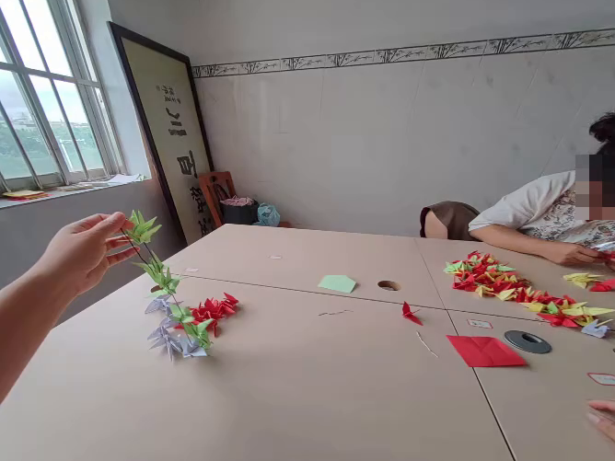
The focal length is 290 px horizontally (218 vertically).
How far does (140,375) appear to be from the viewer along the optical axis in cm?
36.8

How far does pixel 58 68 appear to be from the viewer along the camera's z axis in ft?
4.123

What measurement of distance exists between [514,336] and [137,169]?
6.372 feet

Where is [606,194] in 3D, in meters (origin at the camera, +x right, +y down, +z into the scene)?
(0.818, -0.118, 0.973)

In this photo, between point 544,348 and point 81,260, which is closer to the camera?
point 81,260

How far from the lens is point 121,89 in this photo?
142.2cm

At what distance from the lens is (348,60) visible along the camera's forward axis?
1890 millimetres

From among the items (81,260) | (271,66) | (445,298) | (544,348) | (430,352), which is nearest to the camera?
(81,260)

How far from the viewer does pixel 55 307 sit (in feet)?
0.744

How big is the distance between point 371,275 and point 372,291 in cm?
9.3

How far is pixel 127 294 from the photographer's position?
0.597 meters

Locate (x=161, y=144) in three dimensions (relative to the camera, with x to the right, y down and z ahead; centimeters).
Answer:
(-83.3, -64.3, 164.3)

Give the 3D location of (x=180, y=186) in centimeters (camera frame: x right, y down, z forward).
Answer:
(-82.5, -37.7, 183.7)

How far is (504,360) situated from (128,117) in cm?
191.7

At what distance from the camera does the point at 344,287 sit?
68.6 cm

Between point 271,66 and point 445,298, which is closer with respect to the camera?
point 445,298

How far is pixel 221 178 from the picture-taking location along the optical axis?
88.48 inches

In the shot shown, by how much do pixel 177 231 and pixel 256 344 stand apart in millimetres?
1578

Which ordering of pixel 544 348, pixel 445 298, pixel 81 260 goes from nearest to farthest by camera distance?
pixel 81 260 → pixel 544 348 → pixel 445 298

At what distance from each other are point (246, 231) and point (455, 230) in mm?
800

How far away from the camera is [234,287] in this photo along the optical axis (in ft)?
2.093

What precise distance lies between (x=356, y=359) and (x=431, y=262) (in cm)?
56.1

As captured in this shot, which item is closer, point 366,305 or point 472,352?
point 472,352
